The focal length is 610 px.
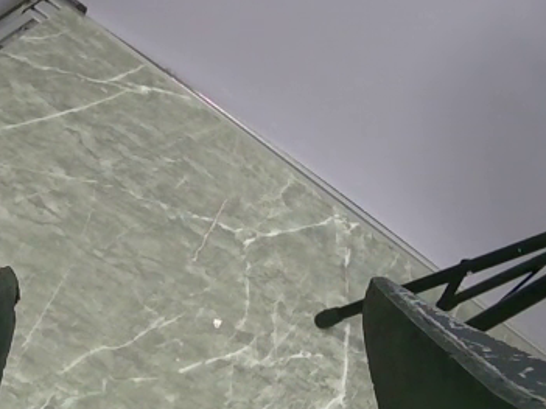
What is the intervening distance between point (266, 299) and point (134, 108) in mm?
256

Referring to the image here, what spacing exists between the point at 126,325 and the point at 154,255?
0.084m

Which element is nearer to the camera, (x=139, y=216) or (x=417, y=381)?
(x=417, y=381)

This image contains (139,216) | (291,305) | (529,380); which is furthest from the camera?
(291,305)

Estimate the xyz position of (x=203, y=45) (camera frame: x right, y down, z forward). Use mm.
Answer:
(-86, -191, 733)

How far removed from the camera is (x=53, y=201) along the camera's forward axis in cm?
52.6

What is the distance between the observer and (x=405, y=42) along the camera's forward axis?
68.0 cm

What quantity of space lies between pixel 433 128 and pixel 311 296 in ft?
0.816

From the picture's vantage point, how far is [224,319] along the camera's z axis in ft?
1.854

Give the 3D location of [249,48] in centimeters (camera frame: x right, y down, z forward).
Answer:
(-2.9, -18.3, 72.2)

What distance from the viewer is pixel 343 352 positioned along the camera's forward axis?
0.636 m

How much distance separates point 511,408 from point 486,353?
0.065 feet

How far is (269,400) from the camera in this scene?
1.776ft

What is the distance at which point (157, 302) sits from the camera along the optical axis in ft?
1.739

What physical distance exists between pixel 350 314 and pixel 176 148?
257mm

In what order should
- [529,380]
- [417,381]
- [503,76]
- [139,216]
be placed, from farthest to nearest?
[503,76]
[139,216]
[417,381]
[529,380]

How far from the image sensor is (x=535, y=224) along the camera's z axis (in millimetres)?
780

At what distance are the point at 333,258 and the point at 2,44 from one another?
1.421 ft

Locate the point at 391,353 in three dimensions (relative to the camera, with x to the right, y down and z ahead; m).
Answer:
(0.024, 0.031, 0.127)

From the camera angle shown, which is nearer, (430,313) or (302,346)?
(430,313)

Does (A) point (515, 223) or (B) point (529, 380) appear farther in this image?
(A) point (515, 223)

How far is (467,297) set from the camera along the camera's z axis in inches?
29.03

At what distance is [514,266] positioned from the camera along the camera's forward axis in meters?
0.665
